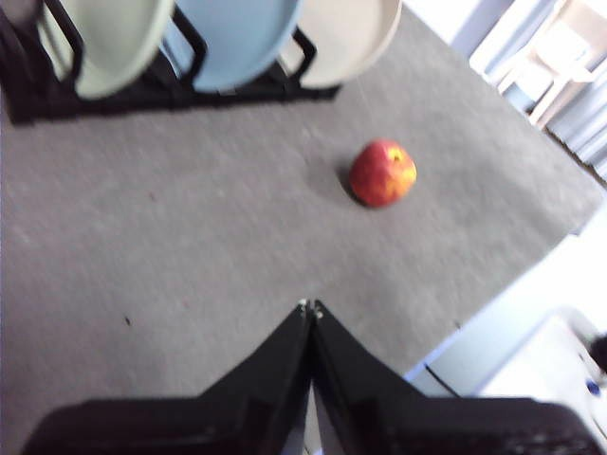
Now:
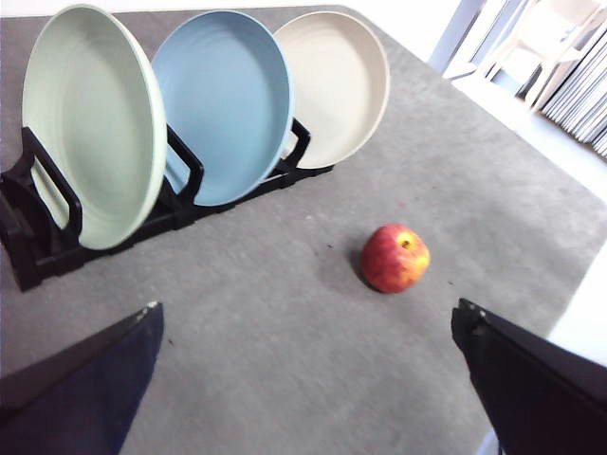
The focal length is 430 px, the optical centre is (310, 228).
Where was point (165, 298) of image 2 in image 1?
[152, 162]
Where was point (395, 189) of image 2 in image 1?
[392, 128]
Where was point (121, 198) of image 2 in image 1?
[123, 50]
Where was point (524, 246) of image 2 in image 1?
[510, 202]
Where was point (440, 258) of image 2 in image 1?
[426, 191]
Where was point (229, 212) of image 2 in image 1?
[226, 109]
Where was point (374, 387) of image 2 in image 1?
[344, 277]
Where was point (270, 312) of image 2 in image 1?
[254, 196]
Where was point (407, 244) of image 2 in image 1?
[396, 159]
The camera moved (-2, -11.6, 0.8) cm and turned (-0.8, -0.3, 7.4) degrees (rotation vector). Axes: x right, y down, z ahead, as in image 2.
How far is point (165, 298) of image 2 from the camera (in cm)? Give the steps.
Match in image 1: (152, 162)
Lens distortion: small
Without the rotation = (152, 162) rotated by (0.8, 0.3, -7.4) degrees = (147, 177)
Disparity in y = 177 - 298 = -121 px
Pixels from centre = 177 - 228 = -51 px
Depth = (focal length * move down - pixels from centre * move ahead) / disparity = (430 * (-11.6) - (-51) * 0.8) / (-121) = (-4988 - (-40.8)) / (-121) = -4947.2 / (-121) = 40.9 cm
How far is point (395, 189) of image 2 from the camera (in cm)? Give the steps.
Match in image 1: (392, 128)
Lens distortion: small
Without the rotation = (392, 128) rotated by (0.8, 0.3, -7.4) degrees = (381, 112)
Disparity in y = 112 - 189 = -77 px
Pixels from centre = 112 - 228 = -116 px
Depth = (focal length * move down - pixels from centre * move ahead) / disparity = (430 * (-11.6) - (-116) * 0.8) / (-77) = (-4988 - (-92.8)) / (-77) = -4895.2 / (-77) = 63.6 cm
